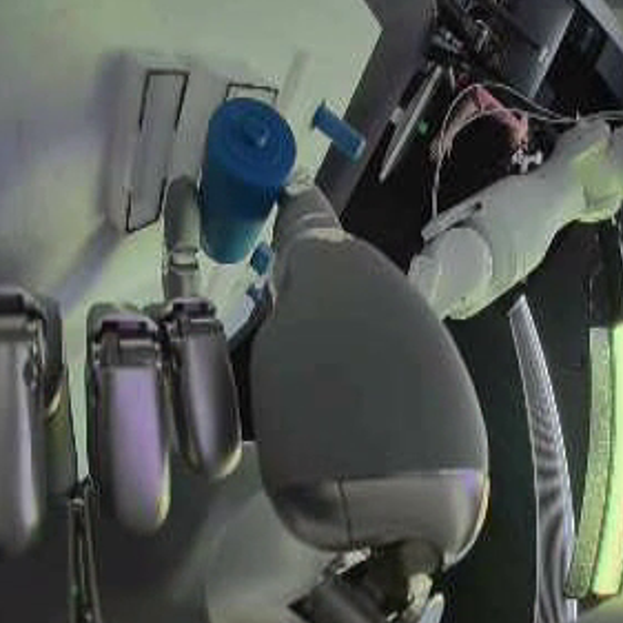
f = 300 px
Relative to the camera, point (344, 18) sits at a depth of 17.6 centimeters.
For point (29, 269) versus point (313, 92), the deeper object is point (313, 92).
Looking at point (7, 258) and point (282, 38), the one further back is point (282, 38).
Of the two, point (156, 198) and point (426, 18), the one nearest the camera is point (156, 198).
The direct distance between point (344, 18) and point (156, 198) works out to 17.6 centimeters.
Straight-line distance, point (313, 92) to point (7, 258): 20.8 centimeters.
